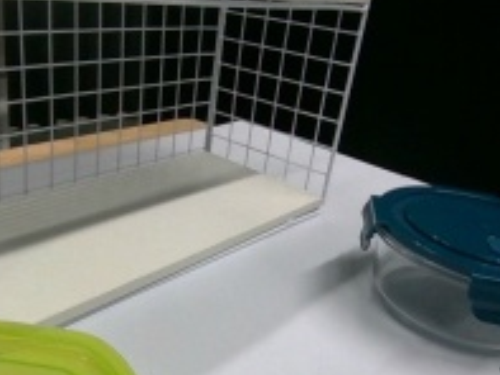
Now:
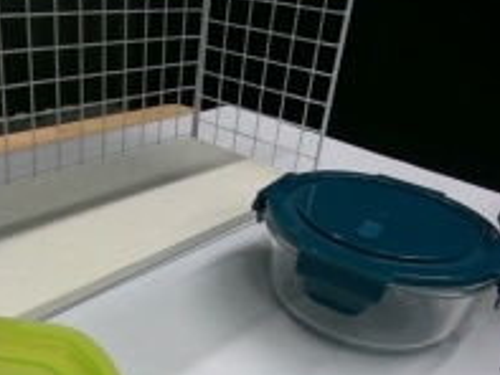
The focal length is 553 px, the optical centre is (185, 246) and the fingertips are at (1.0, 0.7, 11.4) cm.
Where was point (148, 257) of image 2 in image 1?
[165, 267]
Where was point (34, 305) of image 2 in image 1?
[53, 312]
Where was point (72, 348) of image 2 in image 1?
[92, 354]
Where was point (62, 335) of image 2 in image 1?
[81, 342]
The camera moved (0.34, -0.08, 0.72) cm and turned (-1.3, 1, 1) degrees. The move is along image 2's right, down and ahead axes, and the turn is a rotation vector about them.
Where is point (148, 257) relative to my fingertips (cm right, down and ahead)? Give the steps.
Same point in image 1: (165, 267)
Lens distortion: small
With the camera's turn undone = (165, 267) rotated by (1.3, -1, -1) degrees = (156, 255)
Parallax in x = 156 - 148 = 8 px, too small to triangulate
Estimated depth ≈ 38.1 cm
Right of the camera = (x - centre x) × depth / focal length = (148 - 185) × 38.1 / 553 = -2.5 cm
Down from the camera = (y - centre y) × depth / focal length = (257 - 246) × 38.1 / 553 = 0.8 cm
From the fingertips = (right, down, depth) - fingertips = (-2.5, 0.8, 38.1) - (1.0, 0.7, 11.4) = (-3.5, 0.1, 26.7) cm
If I closed now, would that point be between the fingertips? no
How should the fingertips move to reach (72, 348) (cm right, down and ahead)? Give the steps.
Same point in image 1: (92, 354)
Lens distortion: small
With the camera's turn undone = (92, 354) rotated by (1.3, -1, -1) degrees = (84, 343)
Parallax in x = 84 - 72 = 12 px
Pixels from centre = 84 - 185 = -101 px
Depth = (focal length × move right - pixels from centre × move ahead) / parallax = (553 × 0.34 - (-101) × 0.72) / 12 = (188.02 - (-72.72)) / 12 = 260.74 / 12 = 21.7 cm
Right of the camera = (x - centre x) × depth / focal length = (72 - 185) × 21.7 / 553 = -4.4 cm
Down from the camera = (y - centre y) × depth / focal length = (348 - 246) × 21.7 / 553 = 4.0 cm
From the fingertips = (right, down, depth) - fingertips = (-4.4, 4.0, 21.7) - (1.0, 0.7, 11.4) = (-5.4, 3.3, 10.3) cm
If I closed now, would that point be between the fingertips? no
